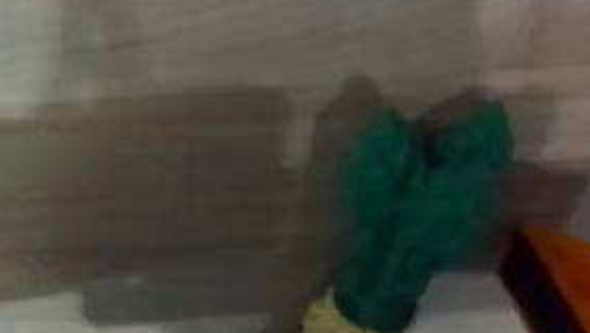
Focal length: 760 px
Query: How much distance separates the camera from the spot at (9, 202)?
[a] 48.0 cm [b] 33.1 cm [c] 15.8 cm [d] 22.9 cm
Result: [c]
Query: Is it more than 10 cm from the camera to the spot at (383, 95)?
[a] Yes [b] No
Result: [a]
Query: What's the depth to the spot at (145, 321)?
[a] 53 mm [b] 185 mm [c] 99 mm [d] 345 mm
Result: [b]
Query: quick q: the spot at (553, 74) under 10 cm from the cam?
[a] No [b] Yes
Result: [a]
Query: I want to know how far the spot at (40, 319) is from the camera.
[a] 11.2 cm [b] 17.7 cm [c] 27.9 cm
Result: [b]
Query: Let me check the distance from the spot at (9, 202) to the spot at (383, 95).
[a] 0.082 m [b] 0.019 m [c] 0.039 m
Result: [a]
